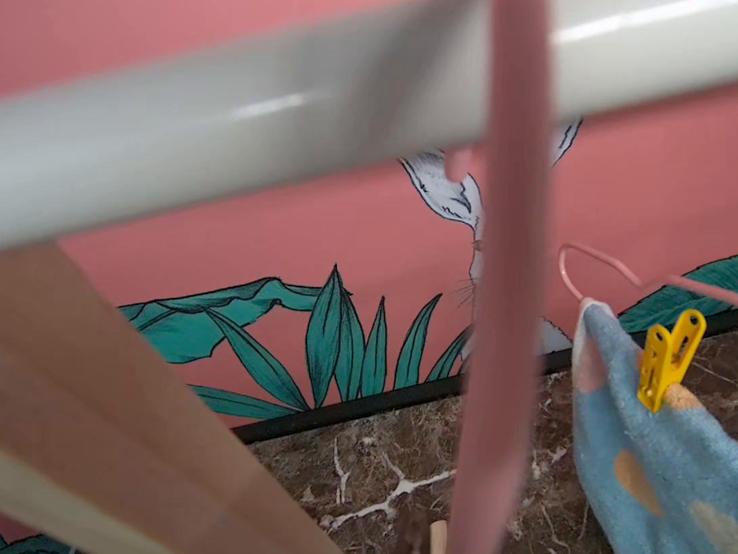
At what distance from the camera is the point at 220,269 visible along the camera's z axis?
1.484ft

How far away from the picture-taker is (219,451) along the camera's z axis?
0.335 feet

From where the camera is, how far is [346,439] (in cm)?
52.6

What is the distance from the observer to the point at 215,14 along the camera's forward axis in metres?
0.319

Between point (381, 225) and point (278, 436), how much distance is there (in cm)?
30.2

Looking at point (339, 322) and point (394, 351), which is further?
point (394, 351)

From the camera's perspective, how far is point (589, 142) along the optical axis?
14.80 inches

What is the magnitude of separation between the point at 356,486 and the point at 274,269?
0.229 metres

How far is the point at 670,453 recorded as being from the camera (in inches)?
8.31

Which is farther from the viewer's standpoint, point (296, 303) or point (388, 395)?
point (388, 395)

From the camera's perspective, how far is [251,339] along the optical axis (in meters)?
0.510

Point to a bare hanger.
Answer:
(508, 301)

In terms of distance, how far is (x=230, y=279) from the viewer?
45.9 cm

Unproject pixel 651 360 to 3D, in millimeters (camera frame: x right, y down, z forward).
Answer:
(141, 39, 209)

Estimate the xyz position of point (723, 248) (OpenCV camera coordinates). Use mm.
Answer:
(393, -29, 453)

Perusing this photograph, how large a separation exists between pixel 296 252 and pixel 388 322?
127 millimetres

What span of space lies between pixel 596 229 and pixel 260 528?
0.422 metres

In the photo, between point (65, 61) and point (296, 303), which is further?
point (296, 303)
